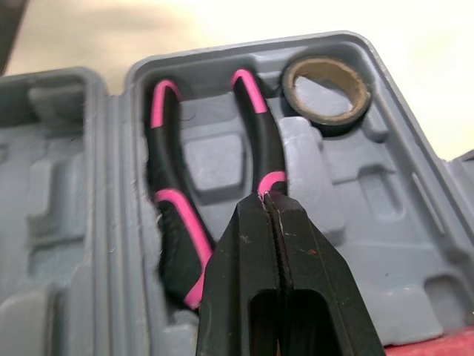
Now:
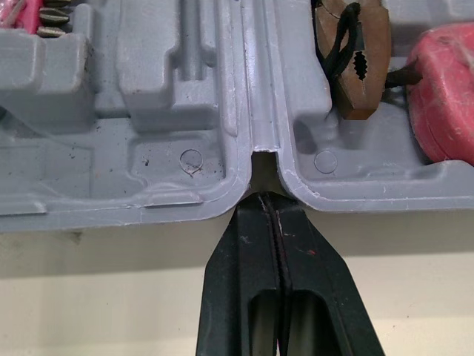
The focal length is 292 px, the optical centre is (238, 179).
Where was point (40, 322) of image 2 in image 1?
out of view
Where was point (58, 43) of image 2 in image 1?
out of view
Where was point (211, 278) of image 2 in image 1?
on the gripper
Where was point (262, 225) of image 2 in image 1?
on the gripper
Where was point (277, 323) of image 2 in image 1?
on the gripper
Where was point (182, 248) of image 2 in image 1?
out of view
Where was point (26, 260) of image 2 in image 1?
out of view
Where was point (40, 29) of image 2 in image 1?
out of view
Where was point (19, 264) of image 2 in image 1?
out of view
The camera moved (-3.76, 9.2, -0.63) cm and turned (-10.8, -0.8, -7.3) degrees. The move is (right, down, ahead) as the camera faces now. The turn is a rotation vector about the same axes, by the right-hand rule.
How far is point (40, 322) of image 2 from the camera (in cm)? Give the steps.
Same point in image 1: out of view, so can't triangulate
Depth ≈ 9.2 cm
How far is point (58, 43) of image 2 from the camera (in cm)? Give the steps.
Same point in image 1: out of view, so can't triangulate
Depth ≈ 9.7 cm
